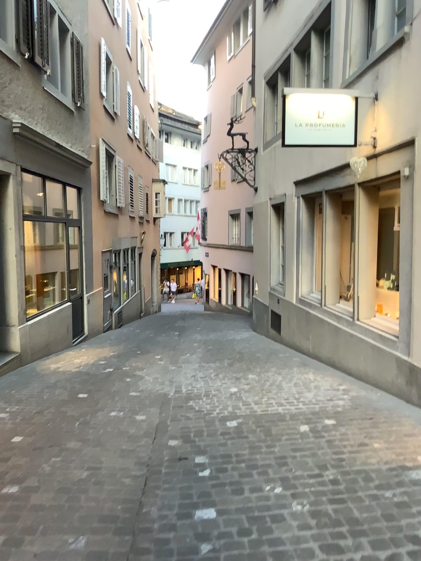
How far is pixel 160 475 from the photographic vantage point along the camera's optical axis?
2971 mm

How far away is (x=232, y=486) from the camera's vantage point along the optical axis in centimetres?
280

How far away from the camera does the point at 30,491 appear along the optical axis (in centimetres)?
270

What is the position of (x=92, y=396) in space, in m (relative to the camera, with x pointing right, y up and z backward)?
(-1.20, -1.25, -4.75)

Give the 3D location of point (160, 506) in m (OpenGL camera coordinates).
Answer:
(-0.28, -1.29, -2.59)

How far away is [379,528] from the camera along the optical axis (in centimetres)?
229

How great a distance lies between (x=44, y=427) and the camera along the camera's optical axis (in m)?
3.79

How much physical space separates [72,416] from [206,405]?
125 cm

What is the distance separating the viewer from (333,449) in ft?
10.9

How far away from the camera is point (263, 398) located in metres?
4.68

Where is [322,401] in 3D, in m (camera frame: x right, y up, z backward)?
(1.11, -1.24, -4.56)

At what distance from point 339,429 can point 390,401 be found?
1.03m

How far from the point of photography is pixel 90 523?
238 cm

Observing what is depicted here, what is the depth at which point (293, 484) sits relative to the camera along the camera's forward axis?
2.80m

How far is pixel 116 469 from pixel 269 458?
3.41 ft
